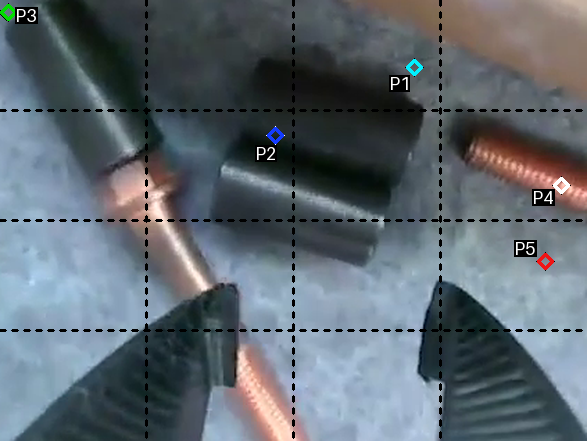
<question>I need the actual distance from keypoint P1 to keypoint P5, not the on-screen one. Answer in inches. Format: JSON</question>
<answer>{"estimate_in": 2.1}</answer>
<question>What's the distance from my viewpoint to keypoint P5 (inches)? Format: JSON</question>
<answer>{"estimate_in": 5.5}</answer>
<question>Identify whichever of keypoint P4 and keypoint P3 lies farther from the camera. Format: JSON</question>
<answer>{"estimate": "keypoint P3"}</answer>
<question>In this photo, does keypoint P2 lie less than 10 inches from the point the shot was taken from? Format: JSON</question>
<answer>{"estimate": true}</answer>
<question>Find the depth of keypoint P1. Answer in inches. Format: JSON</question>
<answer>{"estimate_in": 5.5}</answer>
